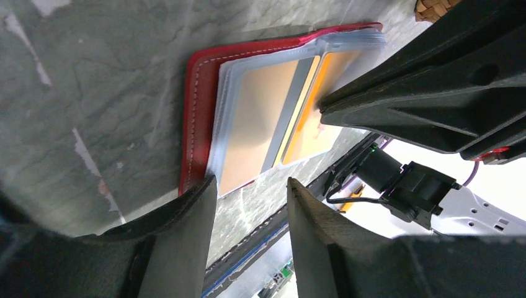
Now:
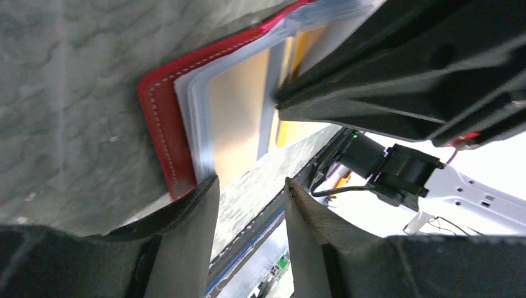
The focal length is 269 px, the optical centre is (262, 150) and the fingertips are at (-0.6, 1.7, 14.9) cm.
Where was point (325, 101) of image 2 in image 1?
[368, 108]
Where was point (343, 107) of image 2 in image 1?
[383, 115]
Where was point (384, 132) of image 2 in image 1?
[416, 142]
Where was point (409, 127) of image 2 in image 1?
[441, 139]
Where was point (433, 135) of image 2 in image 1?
[464, 148]
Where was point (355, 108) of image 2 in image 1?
[394, 117]
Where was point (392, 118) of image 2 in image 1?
[427, 130]
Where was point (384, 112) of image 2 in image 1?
[420, 122]
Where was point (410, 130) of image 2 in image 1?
[442, 142]
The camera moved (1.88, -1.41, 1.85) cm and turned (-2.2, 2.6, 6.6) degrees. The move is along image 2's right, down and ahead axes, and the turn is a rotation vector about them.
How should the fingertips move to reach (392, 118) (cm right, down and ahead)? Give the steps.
Same point in image 1: (427, 130)
Lens distortion: small
With the camera's turn undone = (427, 130) rotated by (2.2, -2.6, -6.6) degrees = (408, 102)
Parallax in x = 408 − 392 = 16 px
Pixels from centre = 408 − 262 = 146 px
Depth = (focal length × move right − pixels from centre × move ahead) / parallax = (269 × 1.88 − 146 × 1.85) / 16 = (505.72 − 270.1) / 16 = 235.62 / 16 = 14.7 cm
Right of the camera ≈ 7.3 cm
Down from the camera ≈ -1.8 cm
Offset = (right, down, depth) − fingertips = (7.3, -1.8, 14.7) − (-0.6, 1.7, 14.9) = (7.9, -3.5, -0.2) cm
Is that point where the fingertips would close? no
